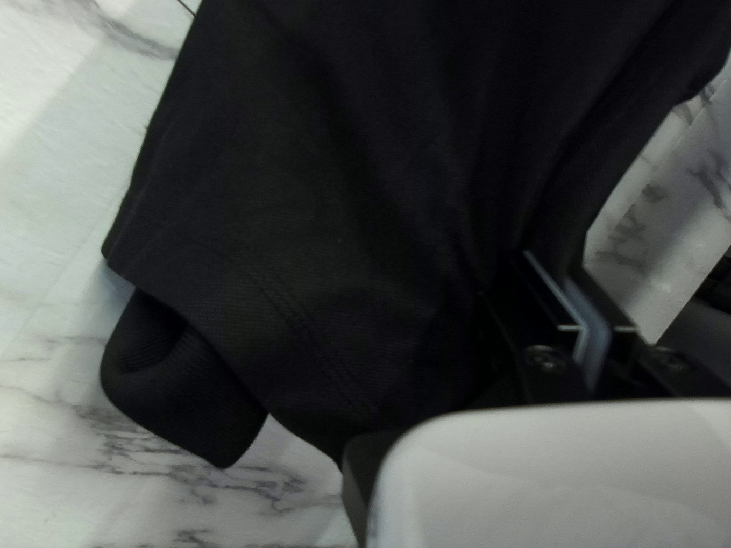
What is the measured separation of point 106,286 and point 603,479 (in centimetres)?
22.9

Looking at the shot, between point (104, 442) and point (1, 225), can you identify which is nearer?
point (1, 225)

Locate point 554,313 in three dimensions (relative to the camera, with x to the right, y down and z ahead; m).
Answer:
(0.041, 0.009, 0.128)

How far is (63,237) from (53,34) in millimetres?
81

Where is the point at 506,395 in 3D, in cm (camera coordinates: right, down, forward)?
(2.7, 2.4, 11.5)

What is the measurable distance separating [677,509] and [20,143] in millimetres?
234

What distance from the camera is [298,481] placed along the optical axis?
362mm

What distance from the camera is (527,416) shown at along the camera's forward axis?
0.08 metres

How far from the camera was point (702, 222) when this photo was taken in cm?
50.7

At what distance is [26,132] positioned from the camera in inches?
8.23

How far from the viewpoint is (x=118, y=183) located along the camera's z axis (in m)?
0.23

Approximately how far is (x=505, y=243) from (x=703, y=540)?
110 mm

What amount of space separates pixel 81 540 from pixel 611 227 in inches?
16.05

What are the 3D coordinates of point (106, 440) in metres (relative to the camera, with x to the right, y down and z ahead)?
(-0.132, 0.085, 0.276)

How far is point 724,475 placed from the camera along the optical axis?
0.246 ft

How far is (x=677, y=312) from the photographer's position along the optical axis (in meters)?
0.54

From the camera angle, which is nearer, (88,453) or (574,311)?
(574,311)

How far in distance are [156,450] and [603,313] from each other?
0.25m

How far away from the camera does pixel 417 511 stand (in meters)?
0.07

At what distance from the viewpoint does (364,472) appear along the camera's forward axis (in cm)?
9.8

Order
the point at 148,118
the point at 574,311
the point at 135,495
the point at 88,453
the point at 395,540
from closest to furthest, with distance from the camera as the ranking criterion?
the point at 395,540, the point at 574,311, the point at 148,118, the point at 88,453, the point at 135,495

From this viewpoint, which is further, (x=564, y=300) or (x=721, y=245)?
(x=721, y=245)

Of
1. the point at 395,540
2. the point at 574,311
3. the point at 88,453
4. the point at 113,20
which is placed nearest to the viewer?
the point at 395,540
